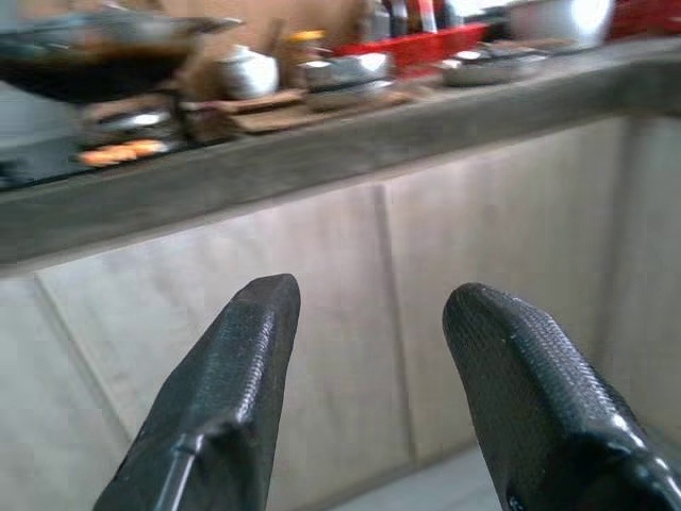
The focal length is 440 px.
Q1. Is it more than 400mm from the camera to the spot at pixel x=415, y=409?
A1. yep

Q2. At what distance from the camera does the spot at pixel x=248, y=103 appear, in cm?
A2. 79.6cm

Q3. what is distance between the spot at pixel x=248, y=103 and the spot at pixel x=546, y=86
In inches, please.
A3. 20.0in

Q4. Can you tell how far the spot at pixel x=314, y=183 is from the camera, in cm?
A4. 61.7cm

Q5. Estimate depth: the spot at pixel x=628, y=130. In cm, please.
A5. 78.0cm

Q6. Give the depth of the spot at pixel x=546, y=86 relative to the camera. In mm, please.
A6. 688mm

